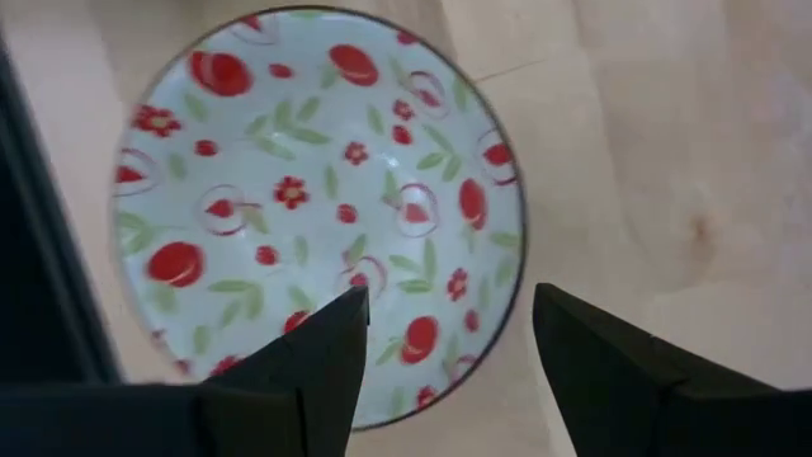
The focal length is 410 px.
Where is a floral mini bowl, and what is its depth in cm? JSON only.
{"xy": [319, 189], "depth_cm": 16.0}
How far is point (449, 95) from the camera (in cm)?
11.0
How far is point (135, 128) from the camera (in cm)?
11.3
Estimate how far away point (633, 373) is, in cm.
6.3
